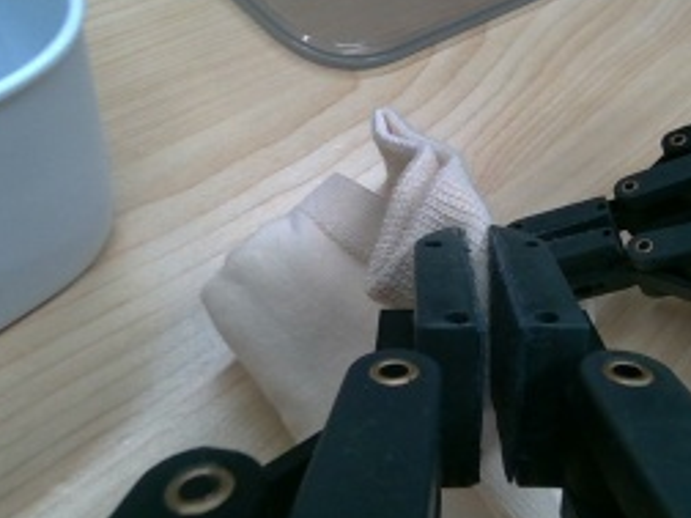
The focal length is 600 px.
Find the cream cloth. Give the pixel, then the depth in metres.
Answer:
(302, 297), 0.146 metres

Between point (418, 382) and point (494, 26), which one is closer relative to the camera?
point (418, 382)

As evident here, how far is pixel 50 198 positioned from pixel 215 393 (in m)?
0.065

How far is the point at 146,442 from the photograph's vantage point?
0.160 metres

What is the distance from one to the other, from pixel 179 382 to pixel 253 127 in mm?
100

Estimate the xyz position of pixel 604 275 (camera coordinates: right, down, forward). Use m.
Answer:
(0.075, 0.005, 0.164)

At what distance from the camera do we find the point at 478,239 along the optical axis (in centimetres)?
10.9

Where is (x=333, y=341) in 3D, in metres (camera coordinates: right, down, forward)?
(-0.002, 0.019, 0.141)

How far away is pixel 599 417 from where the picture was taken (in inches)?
2.46

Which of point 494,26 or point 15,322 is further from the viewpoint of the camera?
point 494,26

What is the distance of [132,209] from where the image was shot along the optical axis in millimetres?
198

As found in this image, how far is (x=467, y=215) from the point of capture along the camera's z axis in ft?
0.368

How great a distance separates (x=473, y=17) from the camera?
0.937ft

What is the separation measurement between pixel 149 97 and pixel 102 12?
0.051 meters

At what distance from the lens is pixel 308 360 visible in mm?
144

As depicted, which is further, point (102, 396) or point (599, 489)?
point (102, 396)

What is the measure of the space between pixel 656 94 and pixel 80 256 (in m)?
0.265

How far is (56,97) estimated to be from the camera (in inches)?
4.97
